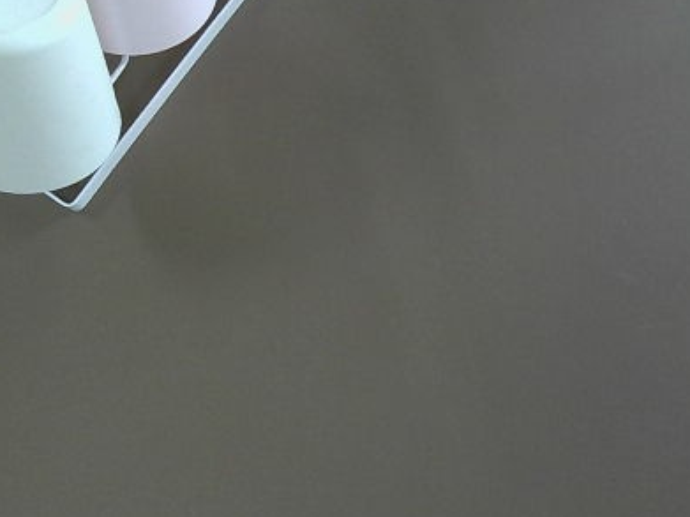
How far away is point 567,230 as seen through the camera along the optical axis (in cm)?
45.4

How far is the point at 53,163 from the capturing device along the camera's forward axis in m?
0.366

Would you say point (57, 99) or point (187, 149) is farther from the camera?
point (187, 149)

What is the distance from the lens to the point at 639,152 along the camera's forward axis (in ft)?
1.511

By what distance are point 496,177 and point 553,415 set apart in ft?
0.434

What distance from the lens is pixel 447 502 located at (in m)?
0.435

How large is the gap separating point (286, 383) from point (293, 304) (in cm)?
4.2

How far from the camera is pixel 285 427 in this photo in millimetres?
439

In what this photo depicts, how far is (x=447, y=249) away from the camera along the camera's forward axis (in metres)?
0.452

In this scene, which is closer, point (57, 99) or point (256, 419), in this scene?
point (57, 99)

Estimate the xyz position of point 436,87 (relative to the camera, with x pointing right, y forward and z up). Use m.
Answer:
(0.053, 0.466, 0.098)

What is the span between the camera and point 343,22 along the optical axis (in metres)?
0.471

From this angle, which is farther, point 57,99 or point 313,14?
point 313,14

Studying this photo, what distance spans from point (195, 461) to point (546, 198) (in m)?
0.237

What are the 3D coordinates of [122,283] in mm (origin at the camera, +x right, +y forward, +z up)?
(-121, 448, -13)

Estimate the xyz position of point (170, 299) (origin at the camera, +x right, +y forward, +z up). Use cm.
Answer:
(-9.5, 44.8, -2.2)

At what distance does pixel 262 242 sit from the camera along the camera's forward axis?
45.2 centimetres

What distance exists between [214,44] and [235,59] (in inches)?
0.61

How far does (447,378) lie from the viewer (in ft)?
1.454

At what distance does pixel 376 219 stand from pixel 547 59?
0.138 metres

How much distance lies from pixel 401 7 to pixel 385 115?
0.067 meters
